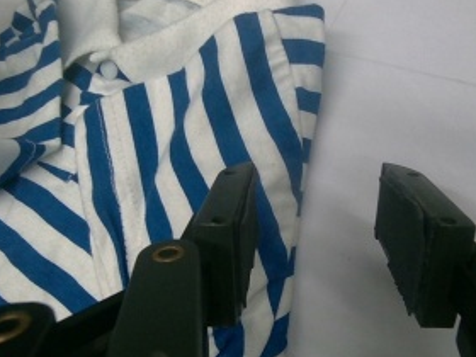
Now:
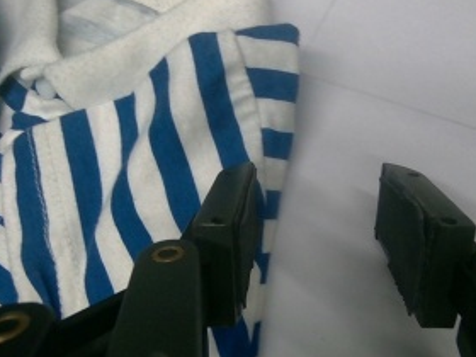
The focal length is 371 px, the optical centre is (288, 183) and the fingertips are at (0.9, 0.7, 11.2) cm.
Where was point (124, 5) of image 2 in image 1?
[173, 3]
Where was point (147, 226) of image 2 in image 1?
[202, 172]
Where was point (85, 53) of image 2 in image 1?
[145, 36]
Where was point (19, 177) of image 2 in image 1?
[89, 139]
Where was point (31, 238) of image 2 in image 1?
[100, 186]
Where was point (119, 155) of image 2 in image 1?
[173, 118]
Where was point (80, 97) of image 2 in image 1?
[140, 73]
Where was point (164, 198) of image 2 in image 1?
[215, 146]
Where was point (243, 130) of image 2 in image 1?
[280, 90]
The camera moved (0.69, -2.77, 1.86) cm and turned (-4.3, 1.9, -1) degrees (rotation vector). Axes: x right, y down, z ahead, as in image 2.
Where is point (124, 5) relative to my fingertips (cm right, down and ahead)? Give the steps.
Same point in image 1: (173, 3)
Lens distortion: small
Corrected for the turn = (173, 3) rotated by (4.3, -1.9, 1) degrees = (158, -37)
Disparity in y = -37 - 5 = -42 px
Pixels from centre = -37 - 183 = -220 px
Depth = (focal length * move down - pixels from centre * move ahead) / disparity = (371 * (-2.77) - (-220) * 1.86) / (-42) = (-1027.67 - (-409.2)) / (-42) = -618.47 / (-42) = 14.7 cm
Right of the camera = (x - centre x) * depth / focal length = (124 - 288) * 14.7 / 371 = -6.5 cm
Down from the camera = (y - centre y) * depth / focal length = (5 - 183) * 14.7 / 371 = -7.1 cm
From the fingertips = (right, down, depth) - fingertips = (-6.5, -7.1, 14.7) - (0.9, 0.7, 11.2) = (-7.4, -7.8, 3.5) cm
Between the fingers? no
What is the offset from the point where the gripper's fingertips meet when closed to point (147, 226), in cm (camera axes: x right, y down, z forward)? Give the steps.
Same point in image 1: (202, 172)
Lens distortion: small
Corrected for the turn = (202, 172) rotated by (4.3, -1.9, 1) degrees = (189, 142)
Disparity in y = 142 - 226 = -84 px
Pixels from centre = 142 - 183 = -41 px
Depth = (focal length * move down - pixels from centre * move ahead) / disparity = (371 * (-2.77) - (-41) * 1.86) / (-84) = (-1027.67 - (-76.26)) / (-84) = -951.41 / (-84) = 11.3 cm
Right of the camera = (x - centre x) * depth / focal length = (147 - 288) * 11.3 / 371 = -4.3 cm
Down from the camera = (y - centre y) * depth / focal length = (226 - 183) * 11.3 / 371 = 1.3 cm
From the fingertips = (right, down, depth) - fingertips = (-4.3, 1.3, 11.3) - (0.9, 0.7, 11.2) = (-5.2, 0.6, 0.1) cm
Between the fingers? no
